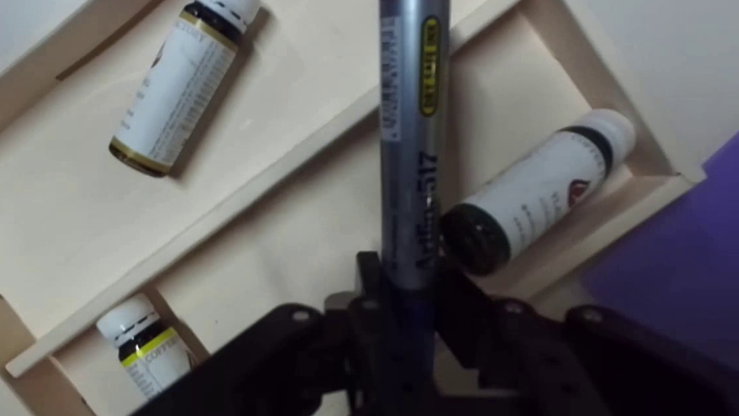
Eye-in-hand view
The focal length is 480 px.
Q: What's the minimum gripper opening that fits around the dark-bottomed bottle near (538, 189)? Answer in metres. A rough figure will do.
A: 0.02 m
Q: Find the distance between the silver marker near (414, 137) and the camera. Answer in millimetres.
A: 129 mm
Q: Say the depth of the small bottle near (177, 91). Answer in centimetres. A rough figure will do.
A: 18 cm
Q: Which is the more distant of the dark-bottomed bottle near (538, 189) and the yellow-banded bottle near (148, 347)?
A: The yellow-banded bottle
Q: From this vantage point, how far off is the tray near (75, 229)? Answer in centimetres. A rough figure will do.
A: 21 cm
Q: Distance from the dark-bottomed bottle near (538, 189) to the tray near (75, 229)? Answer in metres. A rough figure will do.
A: 0.18 m
